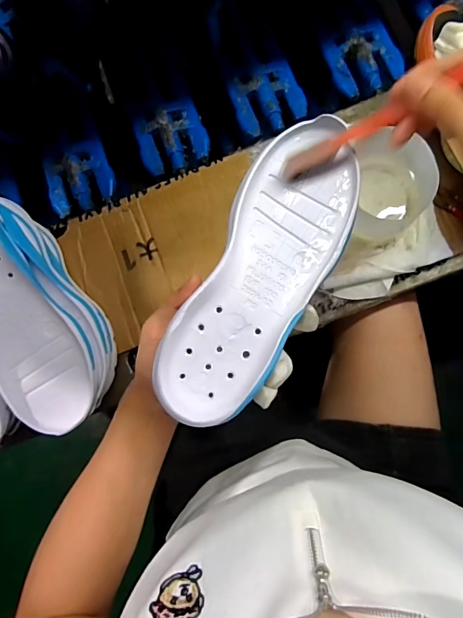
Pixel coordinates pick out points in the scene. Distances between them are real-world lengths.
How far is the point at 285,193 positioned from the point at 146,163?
303 mm

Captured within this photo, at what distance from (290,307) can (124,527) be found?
0.754ft

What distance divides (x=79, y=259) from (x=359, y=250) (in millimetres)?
342

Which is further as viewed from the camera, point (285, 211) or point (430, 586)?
point (285, 211)

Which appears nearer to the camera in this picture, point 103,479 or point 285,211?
point 285,211

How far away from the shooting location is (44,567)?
34.0cm

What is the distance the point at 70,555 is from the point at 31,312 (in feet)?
0.722

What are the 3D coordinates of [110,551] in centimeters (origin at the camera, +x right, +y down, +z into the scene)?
(-9.6, 19.4, 33.8)

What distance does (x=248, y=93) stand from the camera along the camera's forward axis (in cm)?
52.0

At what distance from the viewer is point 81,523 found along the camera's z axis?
1.115 ft

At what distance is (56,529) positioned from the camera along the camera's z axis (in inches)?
13.75

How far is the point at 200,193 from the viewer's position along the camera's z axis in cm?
47.6

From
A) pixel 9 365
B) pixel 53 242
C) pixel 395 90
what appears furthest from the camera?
pixel 53 242

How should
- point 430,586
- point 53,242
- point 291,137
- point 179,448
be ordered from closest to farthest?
point 430,586 → point 291,137 → point 53,242 → point 179,448

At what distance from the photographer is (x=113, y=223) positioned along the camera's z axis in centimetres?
49.3

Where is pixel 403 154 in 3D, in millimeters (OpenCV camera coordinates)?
(198, -178, 421)

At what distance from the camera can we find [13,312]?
40.3 cm

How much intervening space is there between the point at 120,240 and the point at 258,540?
36.4cm

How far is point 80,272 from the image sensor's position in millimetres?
498

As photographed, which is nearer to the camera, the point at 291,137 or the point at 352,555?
the point at 352,555

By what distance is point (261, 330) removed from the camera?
29.0 centimetres

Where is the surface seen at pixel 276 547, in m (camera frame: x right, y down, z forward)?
(0.030, 0.145, 0.249)
